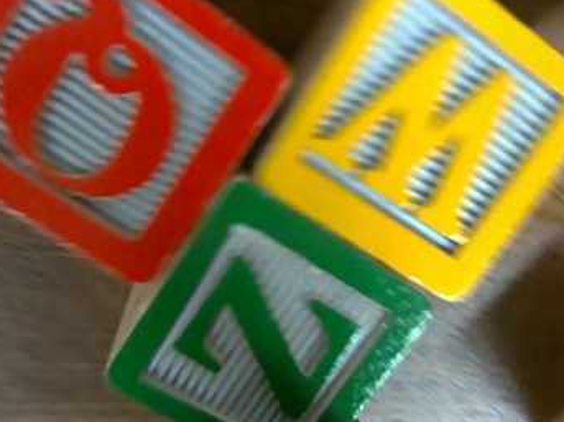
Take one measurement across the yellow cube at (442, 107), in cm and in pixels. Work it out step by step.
True span ≈ 3.0 cm
Edges: (356, 243), (504, 12)
Apparent span = sqrt((504 - 356)^2 + (243 - 12)^2) = 274 px
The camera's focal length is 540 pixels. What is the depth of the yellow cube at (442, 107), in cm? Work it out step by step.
Distance from the camera = focal length * true span / apparent span = 540 * 3.0 / 274 = 5.9 cm
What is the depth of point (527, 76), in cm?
6.0
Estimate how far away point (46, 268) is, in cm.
9.2
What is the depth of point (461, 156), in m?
0.061
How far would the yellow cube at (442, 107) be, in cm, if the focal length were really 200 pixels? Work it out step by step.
Distance from the camera = focal length * true span / apparent span = 200 * 3.0 / 274 = 2.2 cm
